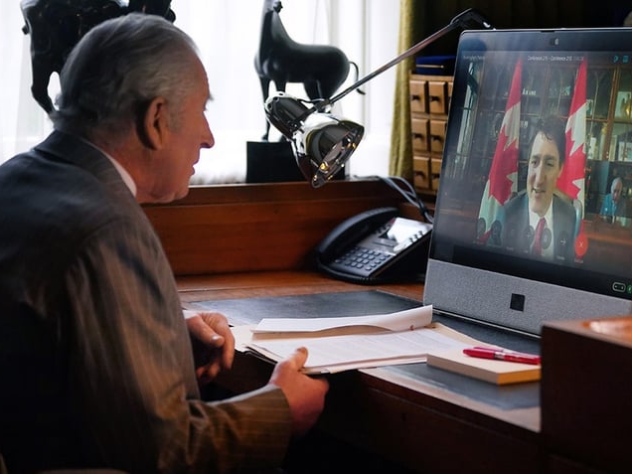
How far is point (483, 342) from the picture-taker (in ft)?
5.14

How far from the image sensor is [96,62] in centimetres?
138

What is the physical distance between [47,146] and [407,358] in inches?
22.3

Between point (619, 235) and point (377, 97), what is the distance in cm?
133

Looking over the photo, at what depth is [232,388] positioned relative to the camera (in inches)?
64.7

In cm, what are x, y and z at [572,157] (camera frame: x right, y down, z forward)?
(38, -12, 158)

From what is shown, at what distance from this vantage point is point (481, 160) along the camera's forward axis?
68.7 inches

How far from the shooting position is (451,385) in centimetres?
132

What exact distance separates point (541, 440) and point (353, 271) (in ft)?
3.60

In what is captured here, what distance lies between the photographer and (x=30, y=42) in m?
2.14

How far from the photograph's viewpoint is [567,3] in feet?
9.18

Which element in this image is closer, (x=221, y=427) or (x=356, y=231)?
(x=221, y=427)

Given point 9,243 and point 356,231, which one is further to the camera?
point 356,231

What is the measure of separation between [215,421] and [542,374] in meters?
0.41

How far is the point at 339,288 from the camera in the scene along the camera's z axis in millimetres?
2105

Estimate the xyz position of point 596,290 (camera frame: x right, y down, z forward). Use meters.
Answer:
(0.41, 0.08, 1.52)

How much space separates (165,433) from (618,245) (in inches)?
27.7

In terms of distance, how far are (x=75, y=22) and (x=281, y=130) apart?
495 mm

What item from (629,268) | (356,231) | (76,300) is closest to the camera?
(76,300)

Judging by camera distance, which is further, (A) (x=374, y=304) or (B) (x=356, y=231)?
(B) (x=356, y=231)

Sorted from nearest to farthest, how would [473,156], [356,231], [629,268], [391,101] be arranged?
1. [629,268]
2. [473,156]
3. [356,231]
4. [391,101]

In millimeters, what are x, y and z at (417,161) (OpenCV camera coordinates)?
(243, -181, 2525)

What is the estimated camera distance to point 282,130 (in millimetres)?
1905
